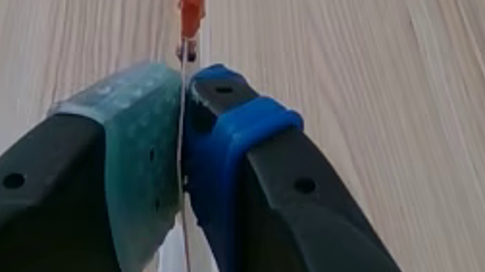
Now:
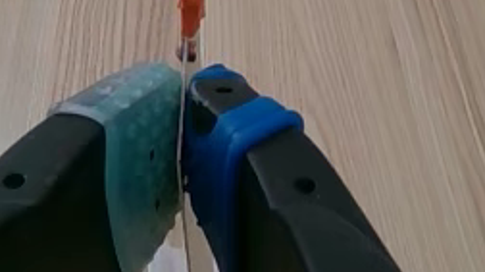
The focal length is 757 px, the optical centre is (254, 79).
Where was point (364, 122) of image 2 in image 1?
[382, 106]
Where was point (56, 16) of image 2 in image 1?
out of view
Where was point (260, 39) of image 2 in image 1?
[270, 18]
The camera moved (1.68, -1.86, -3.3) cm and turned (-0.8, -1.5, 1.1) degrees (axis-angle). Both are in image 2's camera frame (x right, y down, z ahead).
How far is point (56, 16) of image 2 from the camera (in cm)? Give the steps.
Same point in image 1: out of view, so can't triangulate
Depth by eye ≈ 51.9 cm
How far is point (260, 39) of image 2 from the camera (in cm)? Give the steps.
Same point in image 1: (270, 18)
Lens distortion: small
Corrected for the turn = (270, 18) rotated by (0.8, 1.5, -1.1) degrees = (289, 7)
Shift in y = 7 − 39 = -32 px
Pixels from centre = 7 − 79 = -72 px
Depth = (focal length × move down − pixels from centre × move ahead) / shift = (757 × (-1.86) − (-72) × (-3.3)) / (-32) = (-1408.02 − 237.6) / (-32) = -1645.62 / (-32) = 51.4 cm
